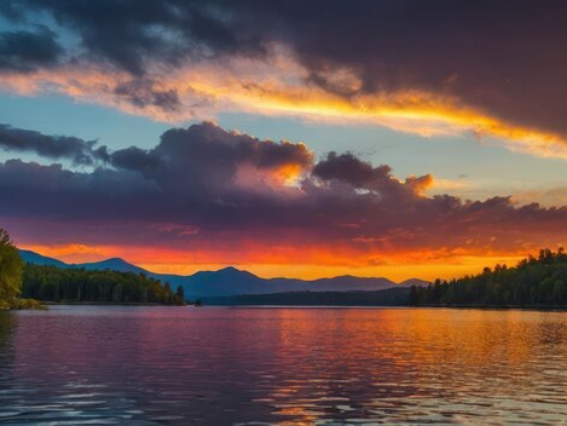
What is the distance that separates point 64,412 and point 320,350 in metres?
44.9

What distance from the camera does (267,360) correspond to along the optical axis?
61.7 metres

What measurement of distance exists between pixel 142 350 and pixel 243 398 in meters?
35.1

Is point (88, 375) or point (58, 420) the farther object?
point (88, 375)

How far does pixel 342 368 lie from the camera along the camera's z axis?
55.1 m

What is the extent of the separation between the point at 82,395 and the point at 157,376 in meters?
9.67

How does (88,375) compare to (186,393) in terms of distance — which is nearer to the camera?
(186,393)

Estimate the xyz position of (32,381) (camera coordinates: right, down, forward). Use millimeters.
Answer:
(-16013, 10751, 43051)

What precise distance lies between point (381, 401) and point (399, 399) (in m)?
1.23

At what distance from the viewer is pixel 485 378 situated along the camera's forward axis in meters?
48.9

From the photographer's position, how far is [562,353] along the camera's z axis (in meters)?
71.2

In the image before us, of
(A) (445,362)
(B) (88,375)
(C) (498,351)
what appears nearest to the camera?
(B) (88,375)

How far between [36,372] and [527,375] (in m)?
35.9

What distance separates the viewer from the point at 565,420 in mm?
32433

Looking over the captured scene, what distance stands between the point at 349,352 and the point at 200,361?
1881cm

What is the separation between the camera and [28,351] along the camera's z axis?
63.6 m

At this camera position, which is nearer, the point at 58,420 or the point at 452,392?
the point at 58,420

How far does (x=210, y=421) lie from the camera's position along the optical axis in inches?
1211

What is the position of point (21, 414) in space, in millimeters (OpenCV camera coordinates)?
(-12300, 9446, 31693)

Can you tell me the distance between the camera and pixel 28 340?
7730 centimetres

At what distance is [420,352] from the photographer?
71749mm

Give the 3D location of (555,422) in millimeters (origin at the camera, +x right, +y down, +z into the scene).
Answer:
(12708, 9809, 31695)

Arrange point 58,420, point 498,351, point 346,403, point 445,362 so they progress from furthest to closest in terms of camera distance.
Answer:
1. point 498,351
2. point 445,362
3. point 346,403
4. point 58,420
